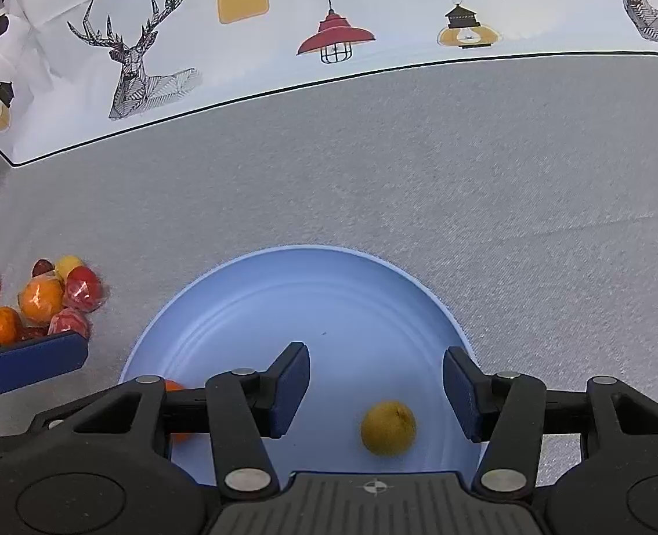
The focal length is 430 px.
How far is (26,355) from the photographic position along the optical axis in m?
0.147

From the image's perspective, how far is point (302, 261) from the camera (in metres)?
0.253

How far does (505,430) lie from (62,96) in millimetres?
636

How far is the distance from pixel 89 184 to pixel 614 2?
612mm

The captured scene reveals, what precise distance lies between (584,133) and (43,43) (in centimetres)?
66.5

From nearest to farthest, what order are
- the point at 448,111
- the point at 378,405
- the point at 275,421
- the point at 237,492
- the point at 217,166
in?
1. the point at 237,492
2. the point at 275,421
3. the point at 378,405
4. the point at 448,111
5. the point at 217,166

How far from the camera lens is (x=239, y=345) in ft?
0.813

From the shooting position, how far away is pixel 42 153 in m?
0.444

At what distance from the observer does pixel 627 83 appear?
1.000 ft

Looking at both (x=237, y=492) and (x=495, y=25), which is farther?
(x=495, y=25)

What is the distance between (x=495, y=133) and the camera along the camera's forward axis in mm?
303

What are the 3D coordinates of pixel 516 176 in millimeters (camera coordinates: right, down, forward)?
(129, -63, 277)

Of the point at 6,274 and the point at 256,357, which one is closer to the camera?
the point at 256,357

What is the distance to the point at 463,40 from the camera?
0.377 m

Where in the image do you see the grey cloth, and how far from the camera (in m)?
(555, 224), 0.250 m

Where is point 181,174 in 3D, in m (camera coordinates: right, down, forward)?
(-0.130, -0.079, 0.359)

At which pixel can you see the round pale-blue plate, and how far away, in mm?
[241,310], 258 mm

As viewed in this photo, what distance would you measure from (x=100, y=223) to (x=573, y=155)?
0.394 m

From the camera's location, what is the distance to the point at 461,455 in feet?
0.587

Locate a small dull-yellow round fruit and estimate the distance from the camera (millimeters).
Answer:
(387, 426), 188 millimeters
